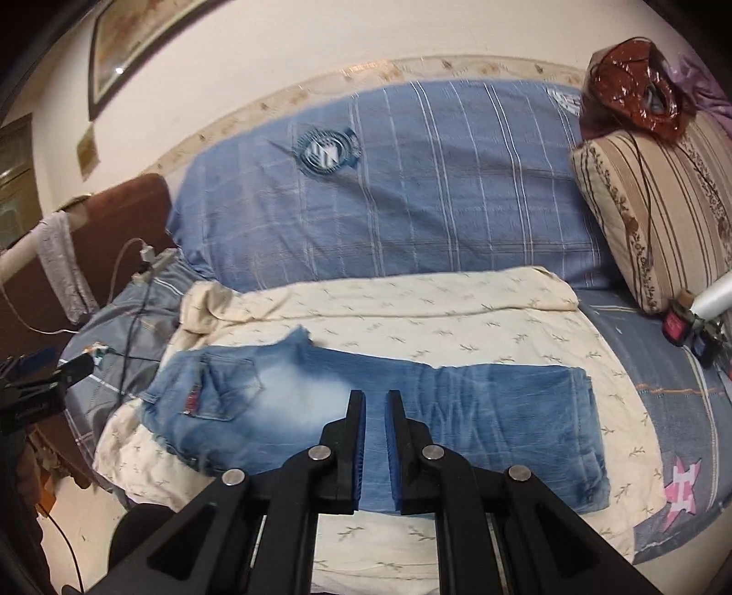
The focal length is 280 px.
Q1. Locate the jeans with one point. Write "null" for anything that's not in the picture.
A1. (416, 395)

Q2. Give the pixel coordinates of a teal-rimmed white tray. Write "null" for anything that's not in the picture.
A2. null

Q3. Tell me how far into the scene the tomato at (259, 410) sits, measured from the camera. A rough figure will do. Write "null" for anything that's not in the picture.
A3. null

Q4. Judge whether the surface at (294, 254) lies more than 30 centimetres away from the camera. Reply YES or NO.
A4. YES

